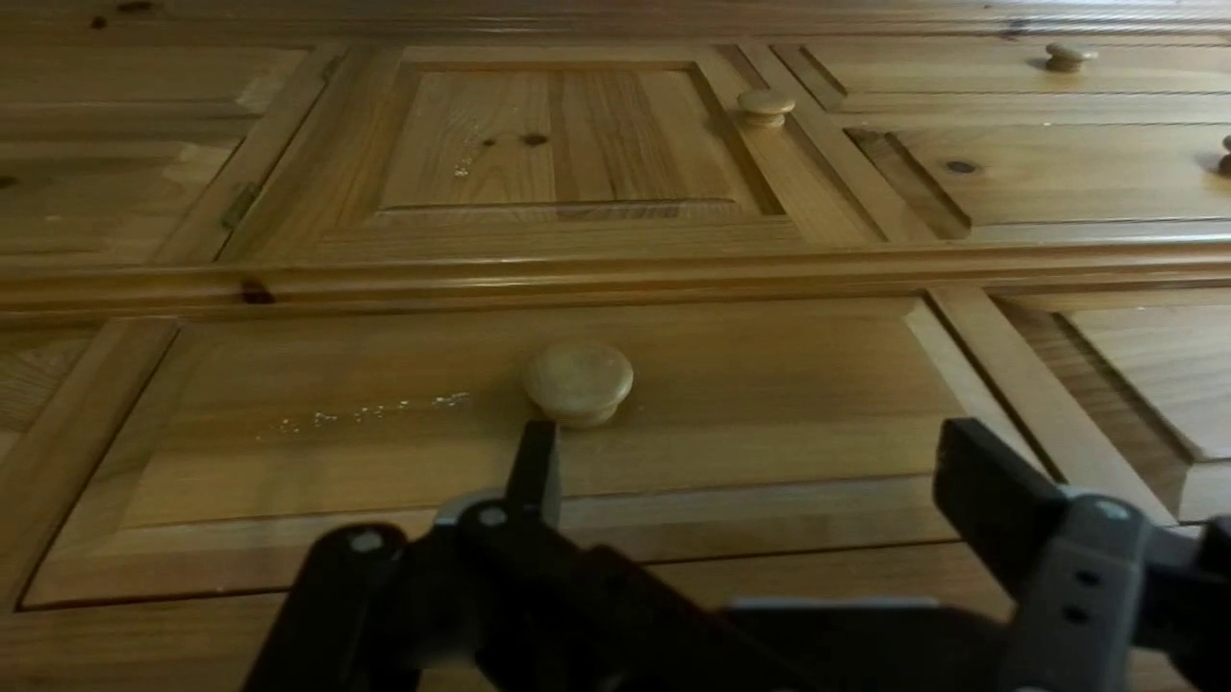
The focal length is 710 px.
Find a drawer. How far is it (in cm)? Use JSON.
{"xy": [314, 424], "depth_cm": 29.2}
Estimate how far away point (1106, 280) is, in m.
0.38
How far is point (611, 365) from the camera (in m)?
0.30
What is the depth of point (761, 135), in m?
0.49
